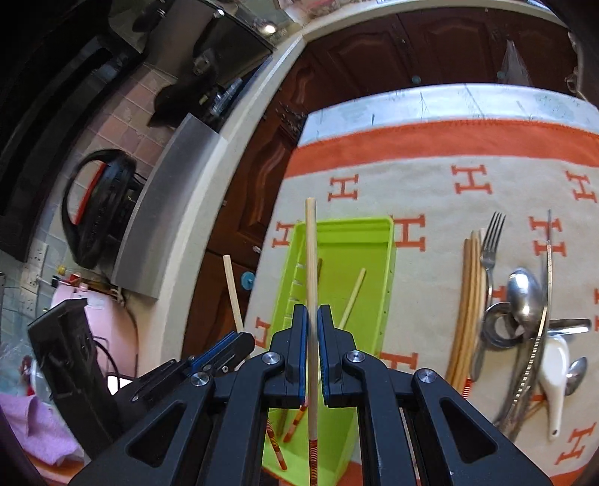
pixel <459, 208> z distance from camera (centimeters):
21.2
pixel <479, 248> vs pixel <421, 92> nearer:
pixel <479, 248>
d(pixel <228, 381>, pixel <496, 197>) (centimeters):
28.7
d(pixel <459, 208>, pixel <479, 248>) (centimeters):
5.2
